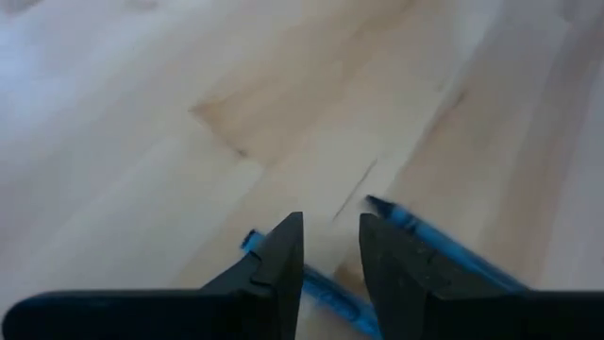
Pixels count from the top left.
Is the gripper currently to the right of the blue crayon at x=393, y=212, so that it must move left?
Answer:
No
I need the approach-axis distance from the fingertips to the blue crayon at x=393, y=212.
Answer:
0.01 metres.
